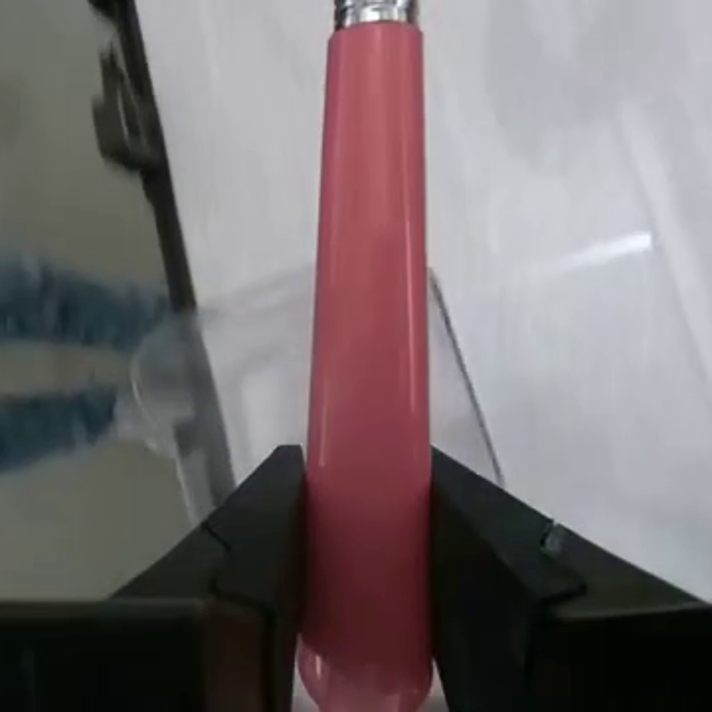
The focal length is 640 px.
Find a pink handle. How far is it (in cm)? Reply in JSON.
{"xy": [368, 641], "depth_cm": 8.2}
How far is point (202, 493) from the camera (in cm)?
44.7
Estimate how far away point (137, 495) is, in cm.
144.1
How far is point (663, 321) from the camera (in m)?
0.356
